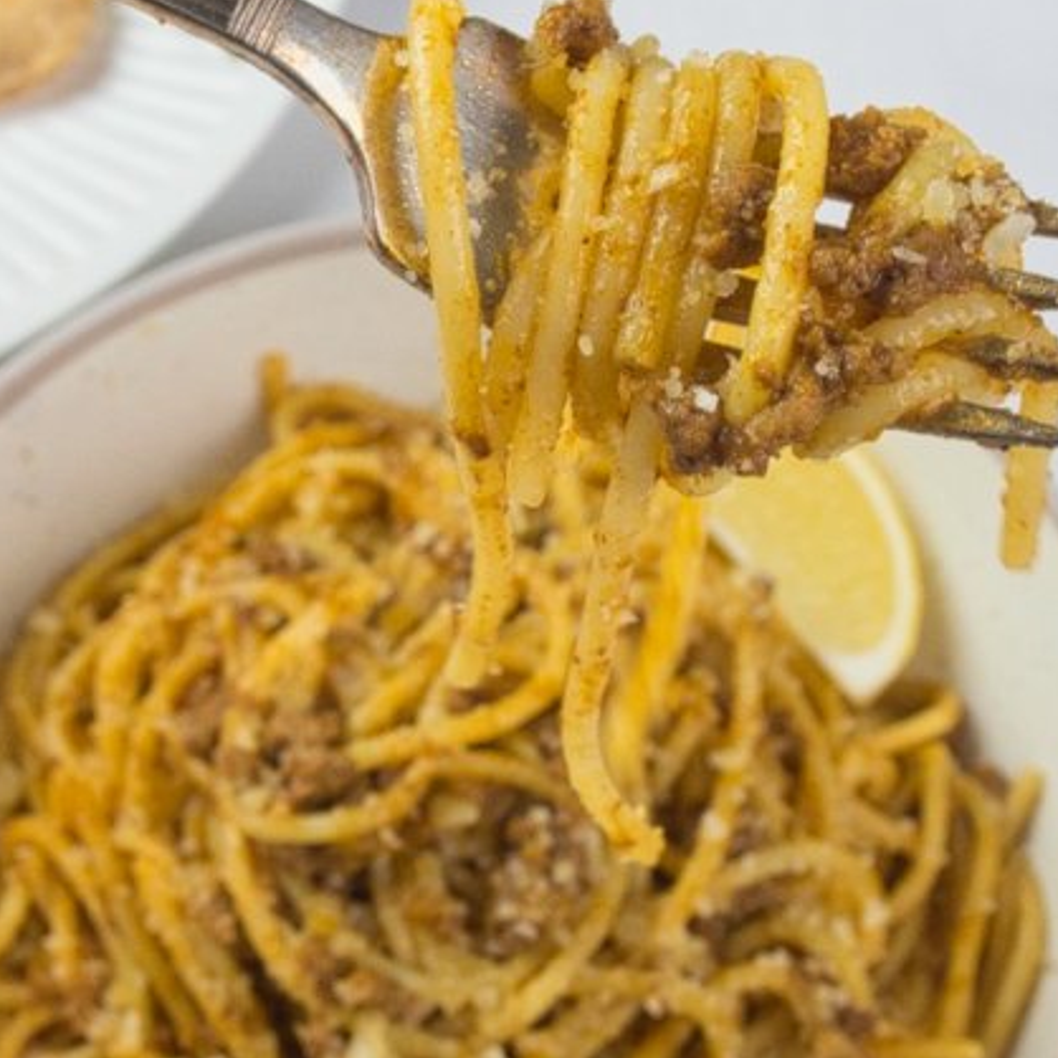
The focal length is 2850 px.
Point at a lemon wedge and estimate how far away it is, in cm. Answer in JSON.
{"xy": [831, 563], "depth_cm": 44.2}
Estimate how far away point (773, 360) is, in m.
0.306
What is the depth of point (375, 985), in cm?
41.2
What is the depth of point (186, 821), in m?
0.433
